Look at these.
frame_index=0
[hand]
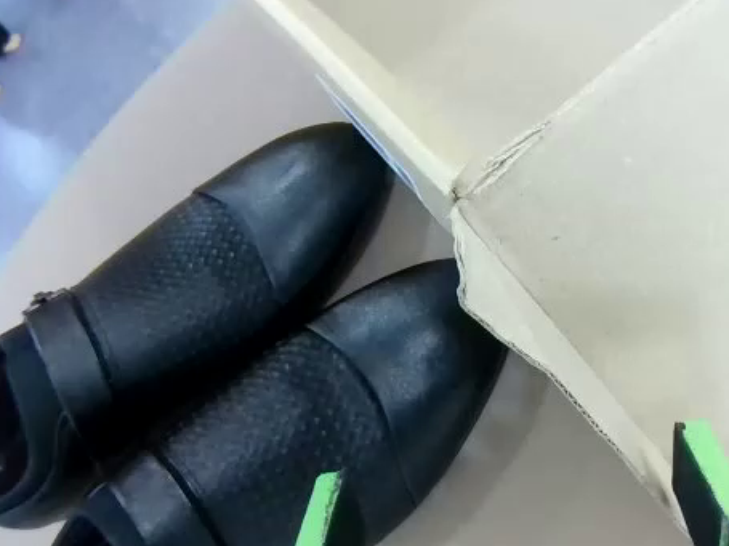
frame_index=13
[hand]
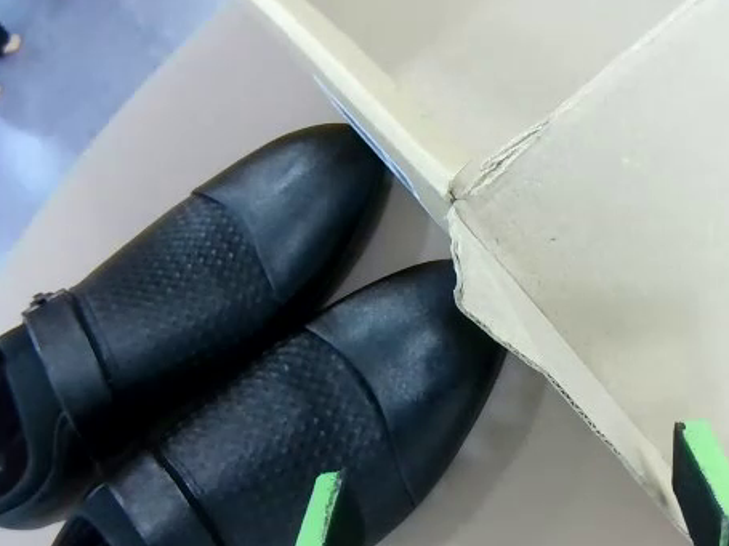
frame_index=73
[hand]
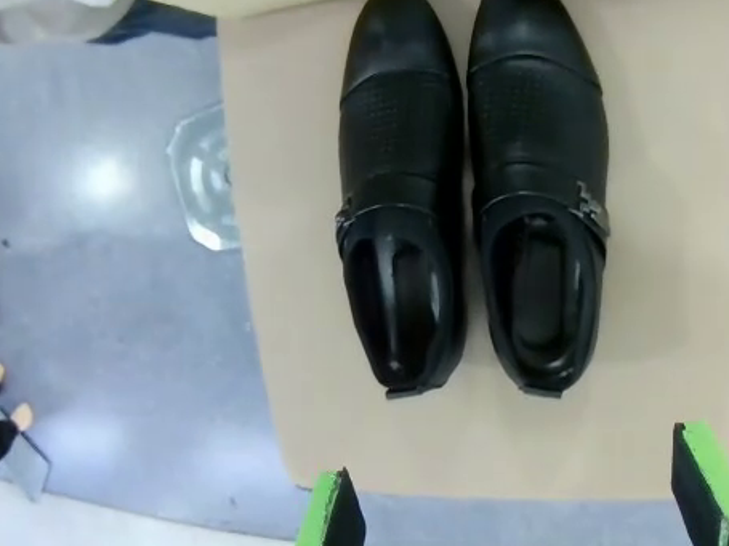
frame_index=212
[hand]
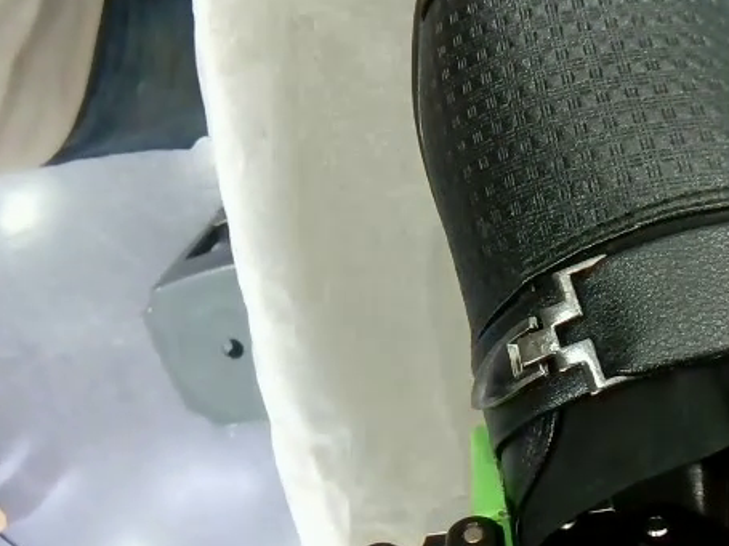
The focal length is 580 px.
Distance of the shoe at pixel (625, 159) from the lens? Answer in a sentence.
By my estimate, the shoe at pixel (625, 159) is 3.8 inches from the camera.
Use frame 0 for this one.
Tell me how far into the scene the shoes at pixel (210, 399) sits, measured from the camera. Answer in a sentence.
The scene depth at the shoes at pixel (210, 399) is 8.7 inches.
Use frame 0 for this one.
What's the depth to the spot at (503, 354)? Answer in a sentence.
From the lens, the spot at (503, 354) is about 8.9 inches away.
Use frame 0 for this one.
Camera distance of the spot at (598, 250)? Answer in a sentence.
Relative to the camera, the spot at (598, 250) sits at a depth of 5.3 inches.
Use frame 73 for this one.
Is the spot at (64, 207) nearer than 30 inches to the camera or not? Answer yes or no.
no
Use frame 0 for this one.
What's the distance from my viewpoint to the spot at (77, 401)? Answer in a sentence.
The estimated depth of the spot at (77, 401) from the camera is 8.1 inches.
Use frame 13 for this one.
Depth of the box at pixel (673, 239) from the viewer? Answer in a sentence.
The range from the camera to the box at pixel (673, 239) is 5.2 inches.
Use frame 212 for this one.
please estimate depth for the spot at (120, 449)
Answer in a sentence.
The distance between the lens and the spot at (120, 449) is 60.5 inches.
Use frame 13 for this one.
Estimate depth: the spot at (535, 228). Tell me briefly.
The spot at (535, 228) is at a depth of 5.2 inches.
